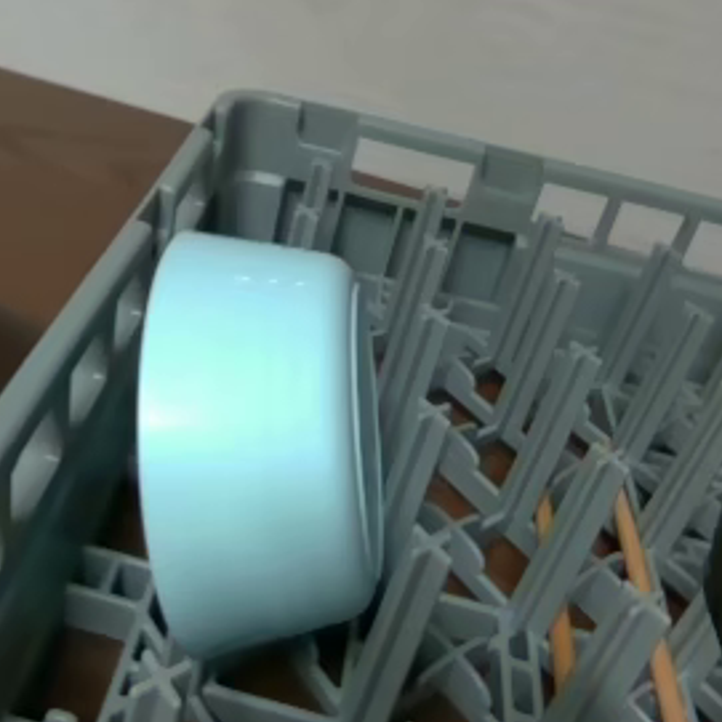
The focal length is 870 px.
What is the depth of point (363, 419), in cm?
22.9
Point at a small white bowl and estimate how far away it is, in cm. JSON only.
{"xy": [262, 470], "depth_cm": 20.3}
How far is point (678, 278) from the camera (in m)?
0.436
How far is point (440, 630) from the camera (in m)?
0.287
